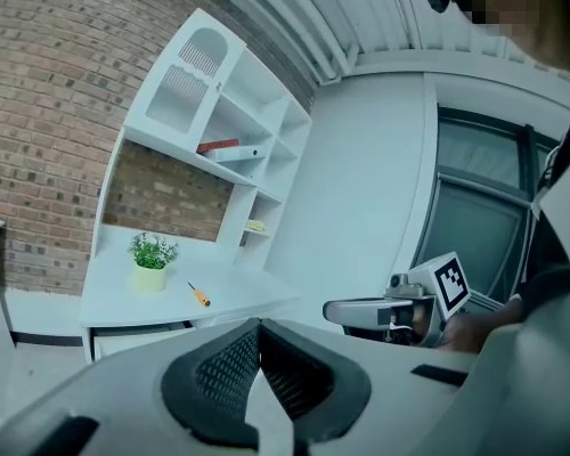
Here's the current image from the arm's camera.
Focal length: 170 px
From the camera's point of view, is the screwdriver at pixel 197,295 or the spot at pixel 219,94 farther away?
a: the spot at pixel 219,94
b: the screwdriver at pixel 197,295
a

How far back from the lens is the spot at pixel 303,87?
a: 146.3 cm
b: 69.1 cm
a

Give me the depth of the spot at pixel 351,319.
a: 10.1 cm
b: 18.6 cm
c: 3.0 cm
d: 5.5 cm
b

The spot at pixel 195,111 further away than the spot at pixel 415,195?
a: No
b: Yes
a

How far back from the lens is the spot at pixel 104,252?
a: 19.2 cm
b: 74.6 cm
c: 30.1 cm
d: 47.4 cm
d

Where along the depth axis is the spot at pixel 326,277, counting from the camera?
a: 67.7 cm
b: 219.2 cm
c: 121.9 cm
c

